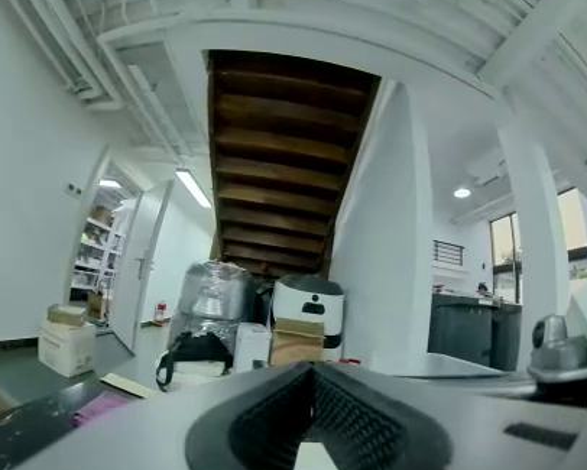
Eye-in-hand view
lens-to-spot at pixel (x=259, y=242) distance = 2.52 m
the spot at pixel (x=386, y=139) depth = 1.50 m
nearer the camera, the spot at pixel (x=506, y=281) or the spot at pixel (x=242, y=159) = the spot at pixel (x=242, y=159)
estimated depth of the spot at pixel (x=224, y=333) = 1.45 m
